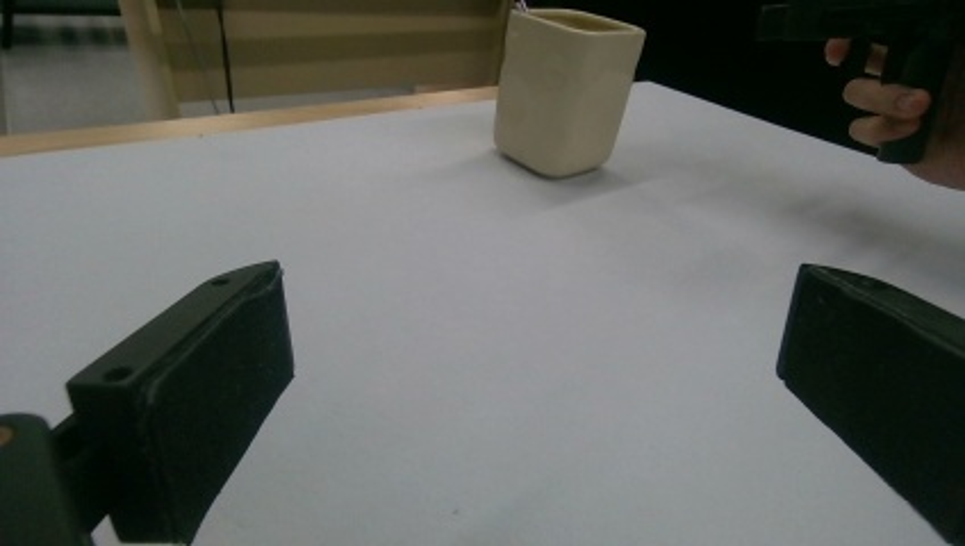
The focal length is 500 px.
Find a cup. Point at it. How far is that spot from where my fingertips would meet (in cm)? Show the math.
Where the fingertips would meet: at (526, 281), depth ≈ 11.2 cm
Cup: at (574, 51), depth ≈ 32.6 cm
Ahead = object depth - fingertip depth = 32.6 - 11.2 = 21.4 cm
Right of the fingertips ≈ 5.1 cm
Down from the fingertips ≈ -14.9 cm
Straight-line distance = √(ahead² + right² + down²) = √(21.4² + 5.1² + (-14.9)²) = 26.6 cm
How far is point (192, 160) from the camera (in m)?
0.340
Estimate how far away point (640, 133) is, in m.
0.508
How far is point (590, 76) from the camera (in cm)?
33.8
